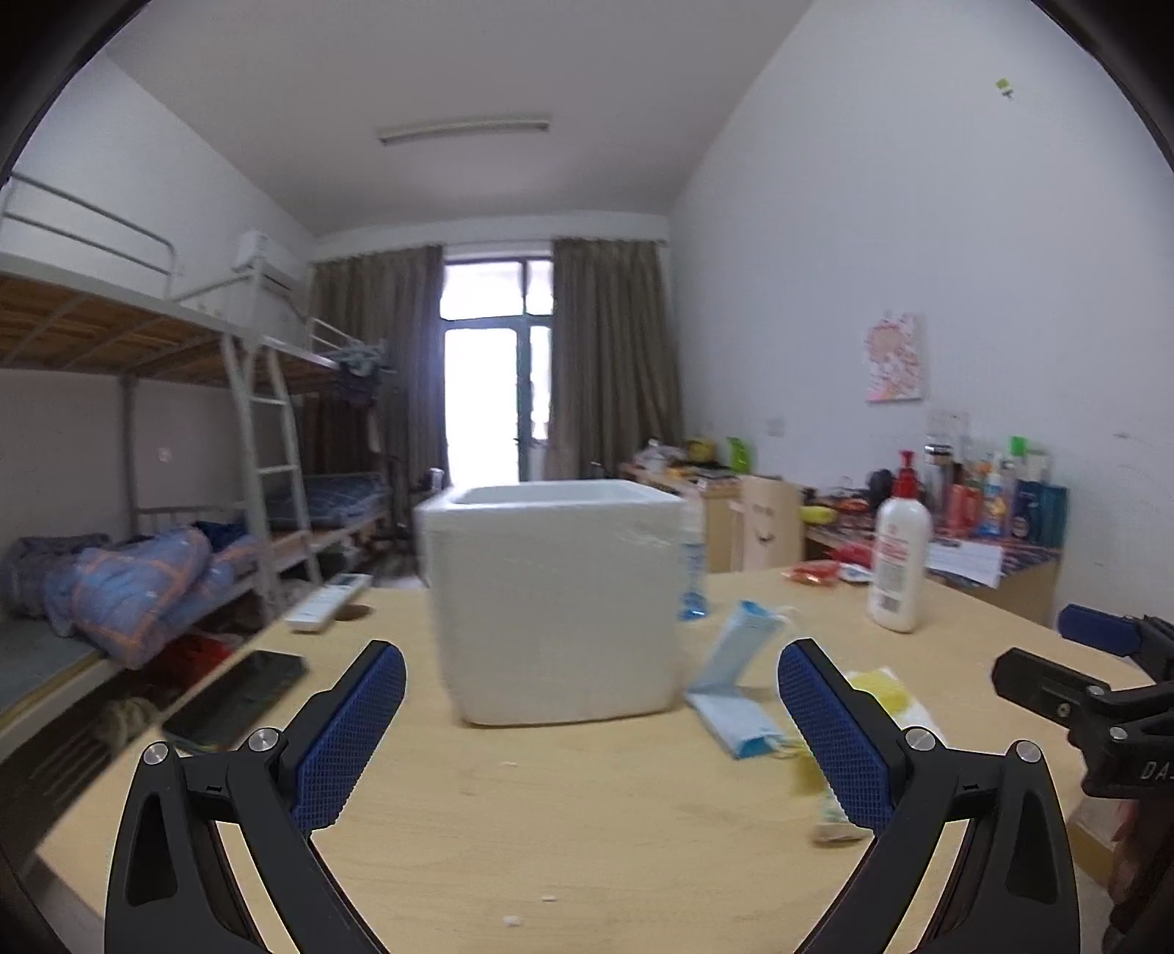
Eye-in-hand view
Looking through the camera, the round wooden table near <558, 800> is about 22.5 cm away.
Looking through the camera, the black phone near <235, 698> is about 26.6 cm away.
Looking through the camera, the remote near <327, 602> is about 48.4 cm away.
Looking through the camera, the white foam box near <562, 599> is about 28.8 cm away.
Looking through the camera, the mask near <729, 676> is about 32.9 cm away.
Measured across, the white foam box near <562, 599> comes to 17.4 cm.
